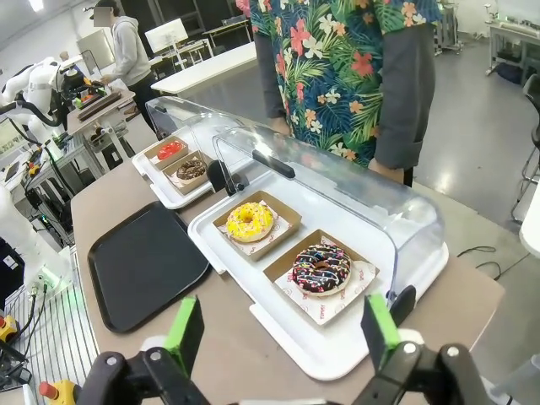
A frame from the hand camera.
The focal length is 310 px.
> The spot at <29, 329> vs the white tray at pixel <338, 354>: is the first one farther from the camera?
Yes
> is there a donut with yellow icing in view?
Yes, there is.
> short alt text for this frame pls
Robot gripper facing donuts in display trays
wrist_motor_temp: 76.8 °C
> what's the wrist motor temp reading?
76.8 °C
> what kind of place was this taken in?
It looks like an indoor lab or workshop with robot arms and workbenches.
